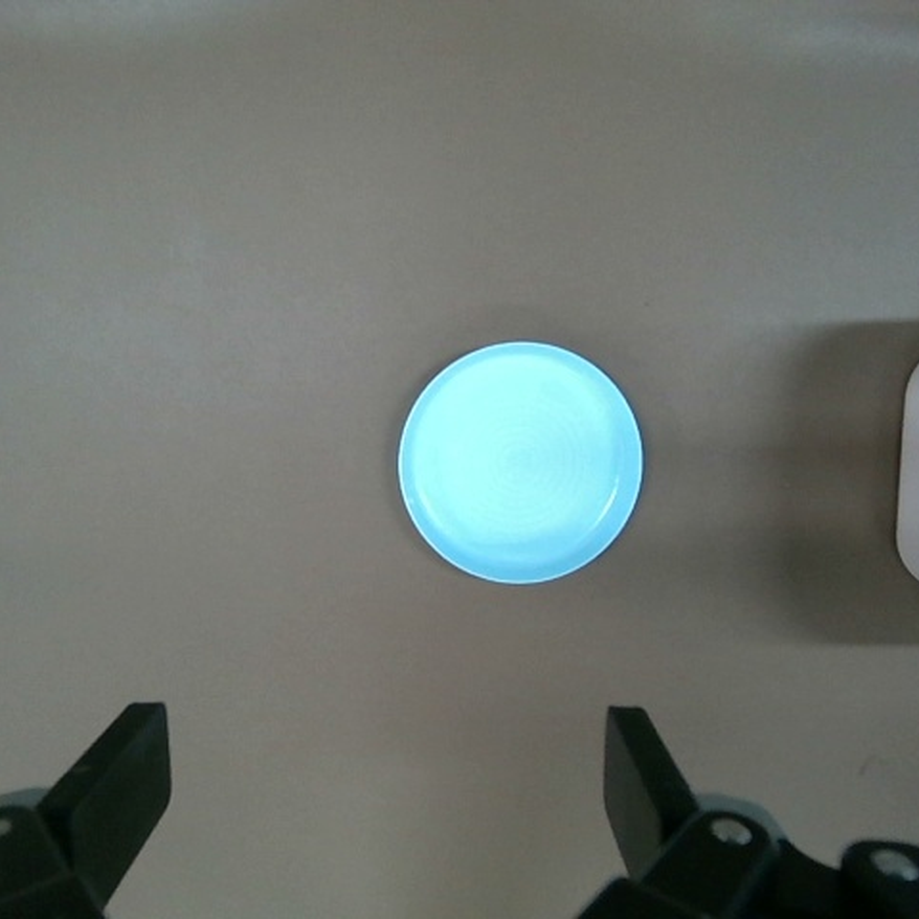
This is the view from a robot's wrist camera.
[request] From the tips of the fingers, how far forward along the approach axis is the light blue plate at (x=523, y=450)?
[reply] 42.0 cm
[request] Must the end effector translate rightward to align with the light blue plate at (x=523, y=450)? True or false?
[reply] true
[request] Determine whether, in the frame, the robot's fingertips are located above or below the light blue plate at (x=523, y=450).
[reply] below
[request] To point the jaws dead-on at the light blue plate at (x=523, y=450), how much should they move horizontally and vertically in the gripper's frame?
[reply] 8.0 cm right, 3.9 cm up
